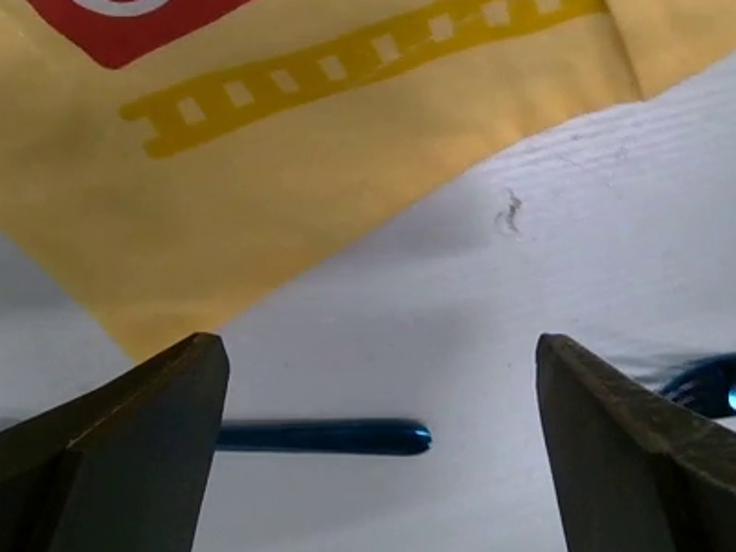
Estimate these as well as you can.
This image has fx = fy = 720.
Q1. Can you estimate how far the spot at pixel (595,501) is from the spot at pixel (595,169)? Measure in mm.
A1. 86

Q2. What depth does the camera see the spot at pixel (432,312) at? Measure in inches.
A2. 7.0

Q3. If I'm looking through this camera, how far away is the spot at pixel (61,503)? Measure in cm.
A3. 8.2

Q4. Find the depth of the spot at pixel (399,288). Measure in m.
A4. 0.174

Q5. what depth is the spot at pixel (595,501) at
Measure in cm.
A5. 10.3

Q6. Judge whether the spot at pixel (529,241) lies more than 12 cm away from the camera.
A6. yes

